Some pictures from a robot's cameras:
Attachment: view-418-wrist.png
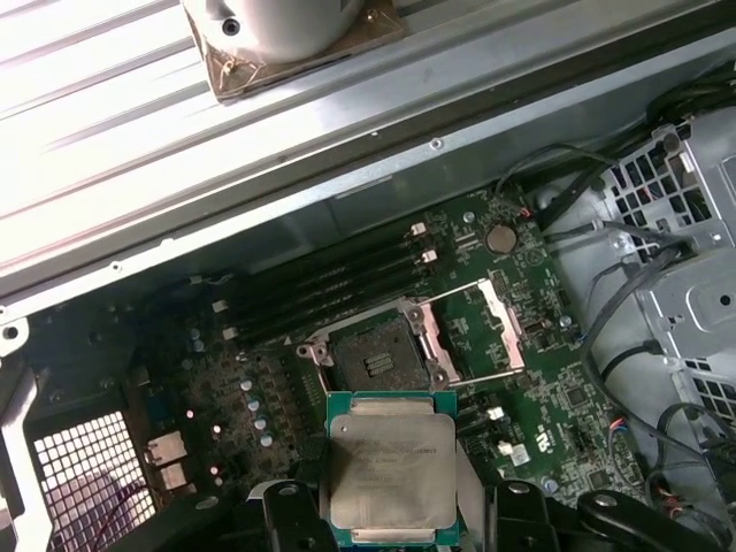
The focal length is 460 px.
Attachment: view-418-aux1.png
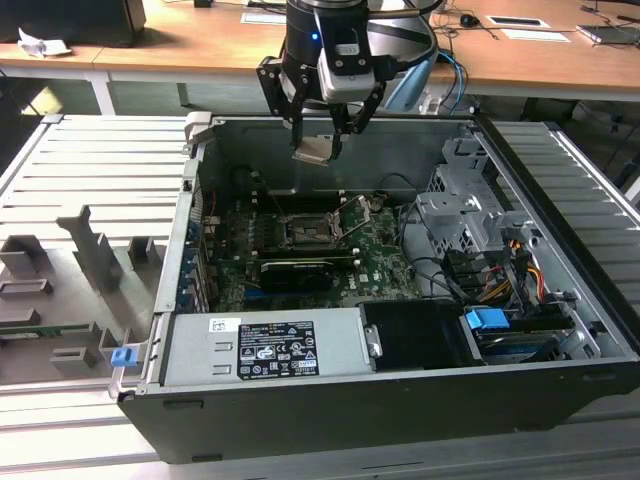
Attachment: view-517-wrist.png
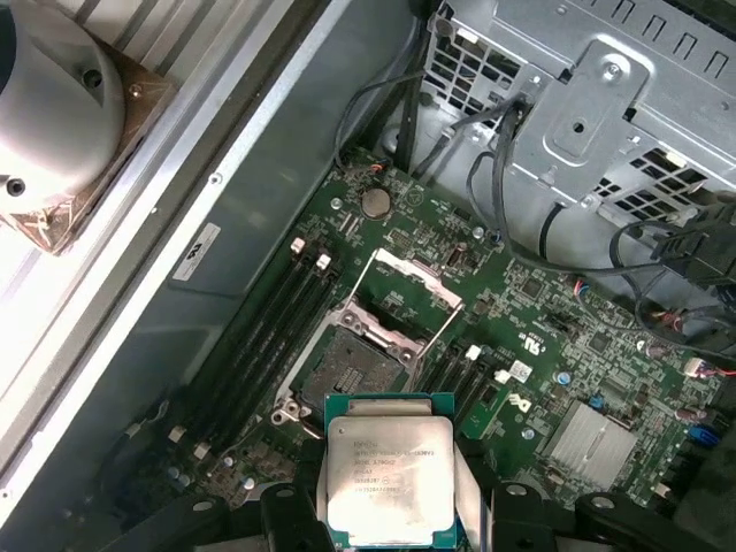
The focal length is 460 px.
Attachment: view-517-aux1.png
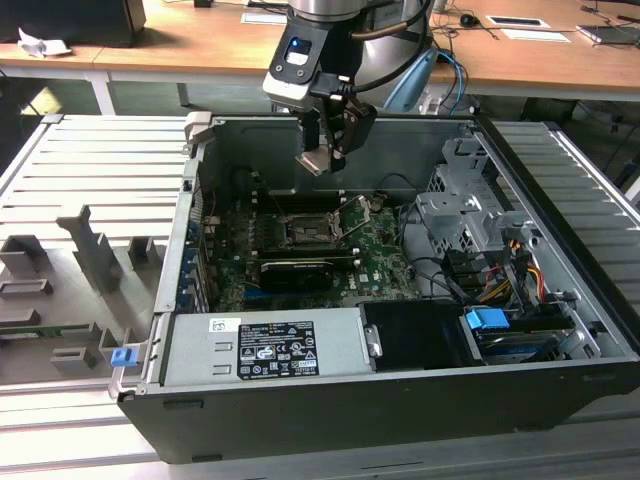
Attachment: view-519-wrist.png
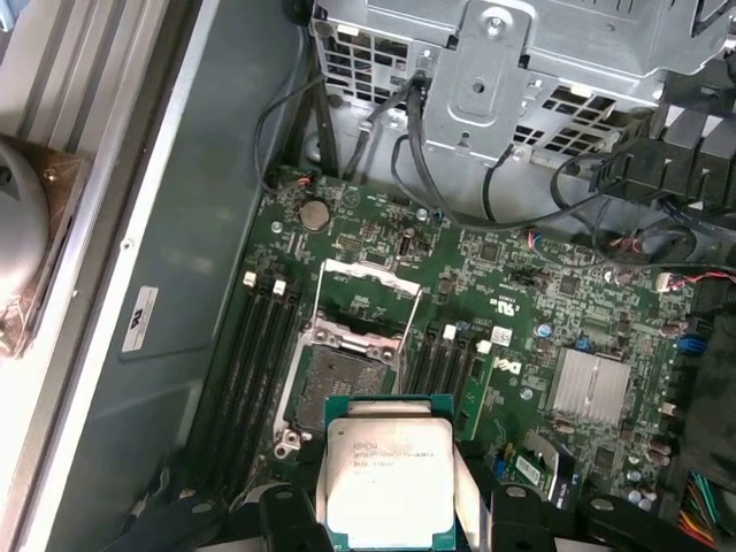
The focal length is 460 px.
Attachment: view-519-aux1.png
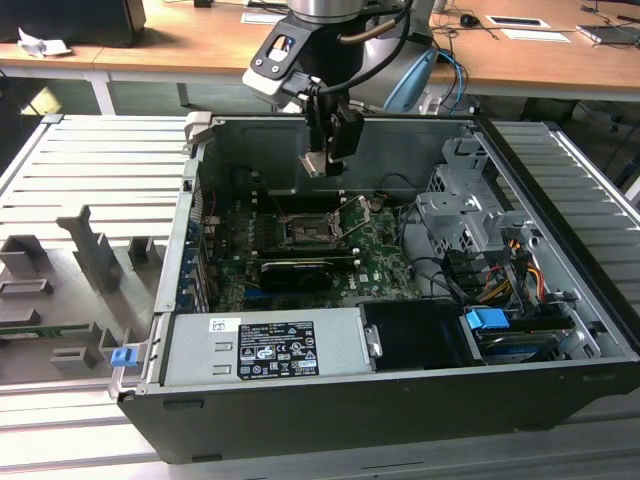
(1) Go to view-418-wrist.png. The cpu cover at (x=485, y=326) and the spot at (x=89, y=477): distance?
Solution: 259 mm
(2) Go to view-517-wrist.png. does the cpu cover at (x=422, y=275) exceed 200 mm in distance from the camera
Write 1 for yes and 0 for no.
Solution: 1
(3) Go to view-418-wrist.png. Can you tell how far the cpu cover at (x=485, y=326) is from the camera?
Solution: 325 mm
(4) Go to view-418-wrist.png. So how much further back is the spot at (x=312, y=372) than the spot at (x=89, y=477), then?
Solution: 83 mm
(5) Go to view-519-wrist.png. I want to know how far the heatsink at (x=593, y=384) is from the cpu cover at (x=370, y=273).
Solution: 165 mm
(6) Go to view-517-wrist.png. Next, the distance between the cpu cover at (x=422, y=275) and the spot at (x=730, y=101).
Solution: 193 mm
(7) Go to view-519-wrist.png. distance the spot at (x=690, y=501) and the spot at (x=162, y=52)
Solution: 371 mm
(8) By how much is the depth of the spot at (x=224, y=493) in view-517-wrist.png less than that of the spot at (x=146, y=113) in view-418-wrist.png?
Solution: 57 mm
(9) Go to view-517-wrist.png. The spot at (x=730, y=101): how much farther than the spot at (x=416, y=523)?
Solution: 81 mm
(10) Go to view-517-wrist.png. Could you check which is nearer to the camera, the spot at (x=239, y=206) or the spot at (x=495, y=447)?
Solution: the spot at (x=239, y=206)
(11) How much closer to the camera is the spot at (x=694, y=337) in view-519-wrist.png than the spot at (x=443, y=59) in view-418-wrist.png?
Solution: 59 mm
